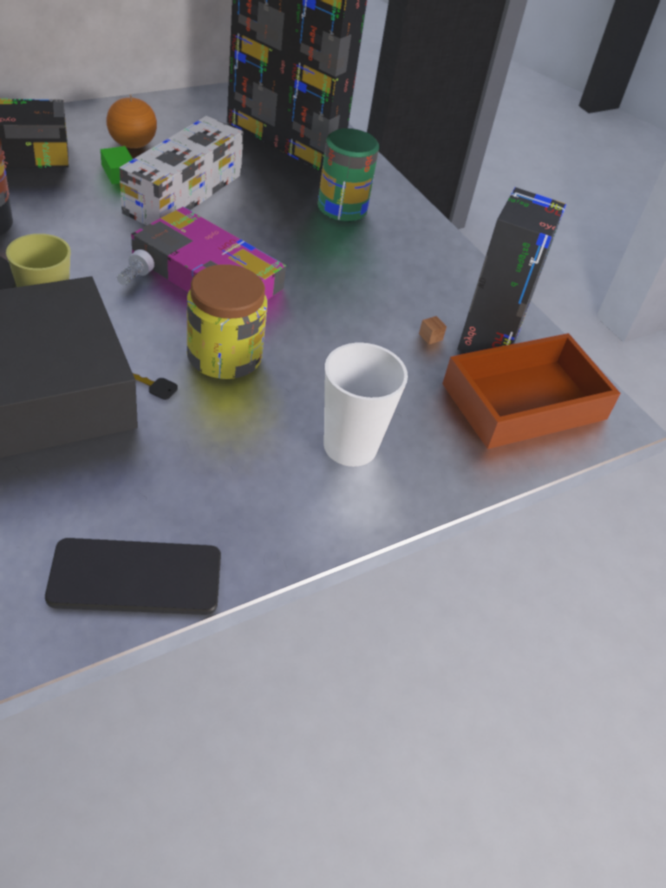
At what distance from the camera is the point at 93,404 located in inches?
35.40

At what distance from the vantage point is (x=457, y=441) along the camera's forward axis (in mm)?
1001

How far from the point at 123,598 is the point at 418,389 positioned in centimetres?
43.8

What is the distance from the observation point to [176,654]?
5.018 ft

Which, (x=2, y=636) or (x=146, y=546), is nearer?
(x=2, y=636)

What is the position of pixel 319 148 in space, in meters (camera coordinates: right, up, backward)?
(-0.020, 0.448, -1.335)

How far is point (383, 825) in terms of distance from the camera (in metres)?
1.377

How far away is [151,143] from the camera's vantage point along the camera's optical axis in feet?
4.435

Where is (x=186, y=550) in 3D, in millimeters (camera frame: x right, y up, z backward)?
(-140, -102, -843)

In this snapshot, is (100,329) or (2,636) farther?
(100,329)

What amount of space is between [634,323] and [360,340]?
4.505 ft

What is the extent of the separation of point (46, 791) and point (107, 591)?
0.714 m

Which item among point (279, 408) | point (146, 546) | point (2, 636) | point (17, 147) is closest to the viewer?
point (2, 636)

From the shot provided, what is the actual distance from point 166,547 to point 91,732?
71.9cm

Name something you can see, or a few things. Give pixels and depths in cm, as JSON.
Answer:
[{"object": "block", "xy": [114, 161], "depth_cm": 125.7}]

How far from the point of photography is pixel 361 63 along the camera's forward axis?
10.584 ft

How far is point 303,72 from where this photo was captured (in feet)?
4.192

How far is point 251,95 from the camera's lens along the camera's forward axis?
4.468ft
